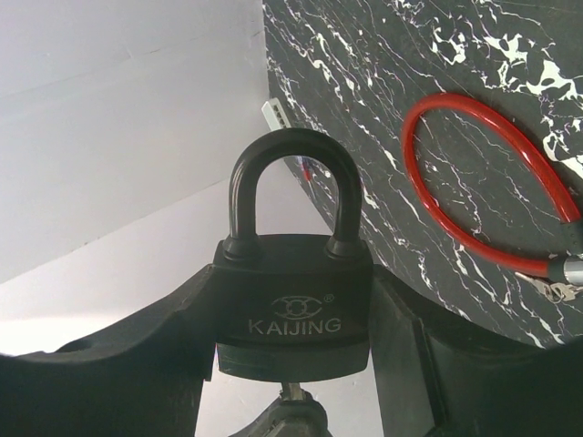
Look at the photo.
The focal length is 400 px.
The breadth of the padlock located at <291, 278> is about 5 cm.
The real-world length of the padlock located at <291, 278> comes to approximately 9 cm.
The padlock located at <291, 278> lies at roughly 13 cm from the camera.
